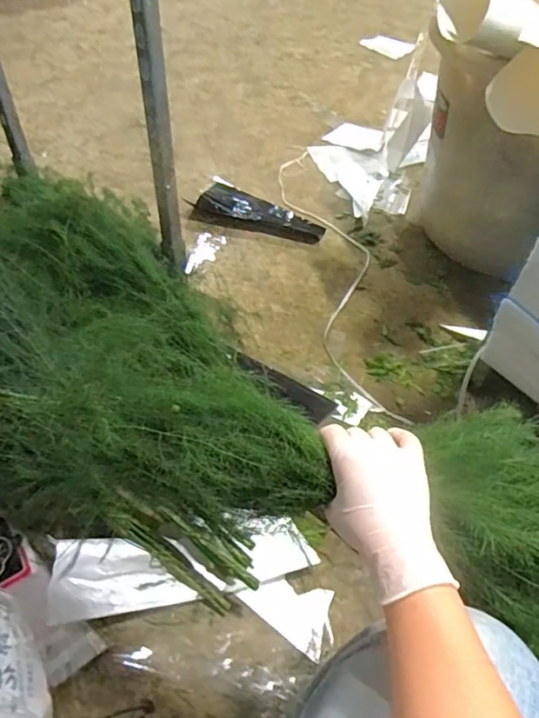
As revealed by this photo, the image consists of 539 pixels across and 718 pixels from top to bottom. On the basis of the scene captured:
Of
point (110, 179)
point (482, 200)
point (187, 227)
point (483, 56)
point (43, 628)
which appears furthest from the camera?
point (110, 179)

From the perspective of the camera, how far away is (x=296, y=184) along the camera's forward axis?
6.052ft

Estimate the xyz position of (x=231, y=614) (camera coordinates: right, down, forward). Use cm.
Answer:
(-6.6, 44.8, 91.9)

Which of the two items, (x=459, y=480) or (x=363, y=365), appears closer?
(x=459, y=480)

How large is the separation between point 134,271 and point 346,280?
671 millimetres

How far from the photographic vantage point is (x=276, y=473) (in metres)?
0.47

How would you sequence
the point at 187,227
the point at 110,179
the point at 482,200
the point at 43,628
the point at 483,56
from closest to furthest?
the point at 43,628, the point at 483,56, the point at 482,200, the point at 187,227, the point at 110,179

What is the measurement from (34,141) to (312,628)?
185.8 cm

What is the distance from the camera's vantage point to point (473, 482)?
453 mm

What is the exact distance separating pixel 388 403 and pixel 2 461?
0.82m

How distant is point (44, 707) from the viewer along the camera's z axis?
0.71 metres

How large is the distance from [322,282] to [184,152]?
0.79m

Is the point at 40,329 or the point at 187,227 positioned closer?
the point at 40,329

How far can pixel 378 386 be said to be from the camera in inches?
50.14

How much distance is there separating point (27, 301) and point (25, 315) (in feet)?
0.27

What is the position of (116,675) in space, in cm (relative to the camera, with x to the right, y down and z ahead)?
(-25.0, 51.7, 85.8)

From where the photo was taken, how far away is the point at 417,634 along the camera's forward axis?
0.36 m

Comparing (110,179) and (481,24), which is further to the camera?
(110,179)

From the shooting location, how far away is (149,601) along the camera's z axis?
0.92 m

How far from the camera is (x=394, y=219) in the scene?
1.69m

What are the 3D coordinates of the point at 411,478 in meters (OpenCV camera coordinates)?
(0.123, 0.104, 0.456)

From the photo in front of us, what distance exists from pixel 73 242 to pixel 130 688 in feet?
2.62

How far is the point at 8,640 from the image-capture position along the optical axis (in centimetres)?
71.6
